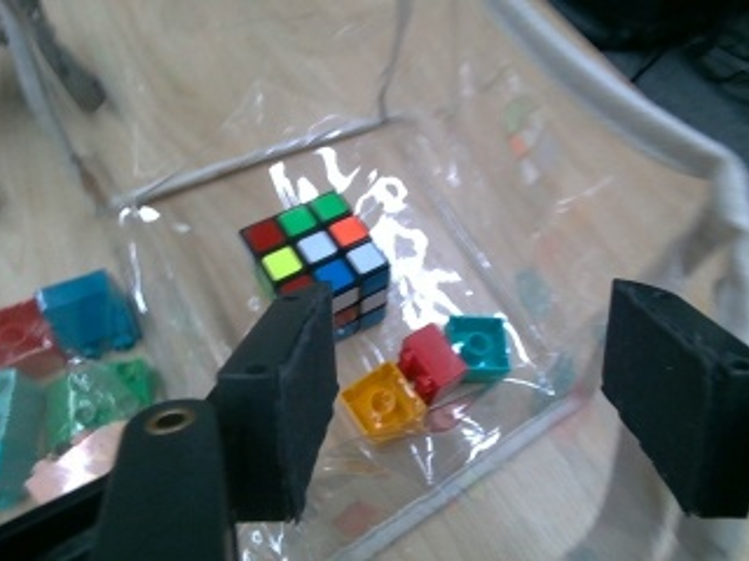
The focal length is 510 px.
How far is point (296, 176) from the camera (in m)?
0.340
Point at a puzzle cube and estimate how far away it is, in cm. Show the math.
Position in the image: (312, 246)
Endpoints: (295, 206), (350, 332)
Span in pixels = sqrt((350 - 295)**2 + (332 - 206)**2) = 137 px
Actual span ~ 7.3 cm
Distance = focal length * actual span / span in pixels = 510 * 7.3 / 137 = 27.2 cm
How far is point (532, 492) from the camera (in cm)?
26.5
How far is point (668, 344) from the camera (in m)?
0.078
